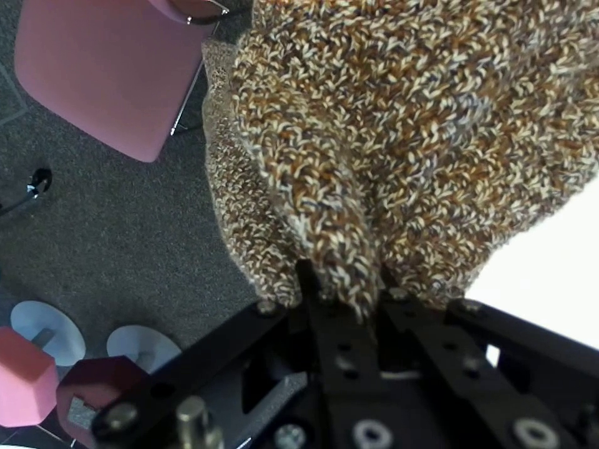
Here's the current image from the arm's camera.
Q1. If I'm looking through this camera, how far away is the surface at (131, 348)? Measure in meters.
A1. ~2.045 m

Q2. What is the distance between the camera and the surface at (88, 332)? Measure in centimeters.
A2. ~206.6 cm

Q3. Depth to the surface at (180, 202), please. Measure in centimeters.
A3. ~163.8 cm

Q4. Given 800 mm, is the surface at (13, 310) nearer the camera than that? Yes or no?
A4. No

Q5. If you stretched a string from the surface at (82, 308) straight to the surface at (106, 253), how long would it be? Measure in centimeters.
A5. ~39.4 cm

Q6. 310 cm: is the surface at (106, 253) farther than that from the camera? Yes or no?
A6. No

